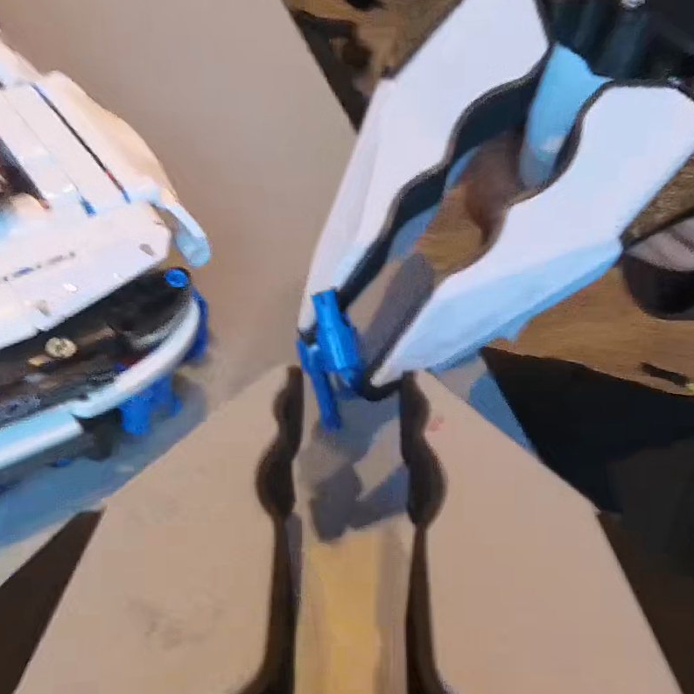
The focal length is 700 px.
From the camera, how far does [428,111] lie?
0.564 feet

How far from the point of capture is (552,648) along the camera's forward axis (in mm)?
72

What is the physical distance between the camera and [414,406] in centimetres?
12.0

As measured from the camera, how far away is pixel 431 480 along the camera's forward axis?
99 millimetres

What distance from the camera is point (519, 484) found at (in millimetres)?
97

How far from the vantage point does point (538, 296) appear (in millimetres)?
160

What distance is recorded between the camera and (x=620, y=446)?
321 mm

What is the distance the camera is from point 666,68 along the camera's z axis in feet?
0.60
